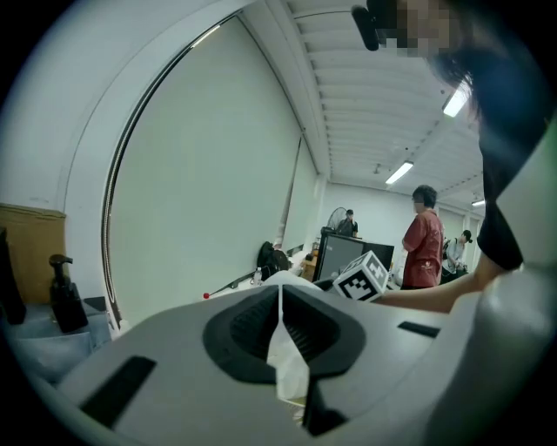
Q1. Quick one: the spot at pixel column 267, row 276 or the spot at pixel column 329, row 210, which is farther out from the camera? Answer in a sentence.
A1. The spot at pixel column 329, row 210 is further away.

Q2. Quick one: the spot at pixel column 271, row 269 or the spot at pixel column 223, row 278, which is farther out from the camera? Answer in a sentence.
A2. The spot at pixel column 271, row 269 is further away.

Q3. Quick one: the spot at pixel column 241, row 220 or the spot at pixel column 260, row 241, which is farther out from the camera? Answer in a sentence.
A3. The spot at pixel column 260, row 241 is further away.

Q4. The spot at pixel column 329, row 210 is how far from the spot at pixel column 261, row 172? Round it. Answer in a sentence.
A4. I'd say 3.1 m.

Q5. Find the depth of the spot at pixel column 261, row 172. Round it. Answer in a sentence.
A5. It's 1.1 m away.

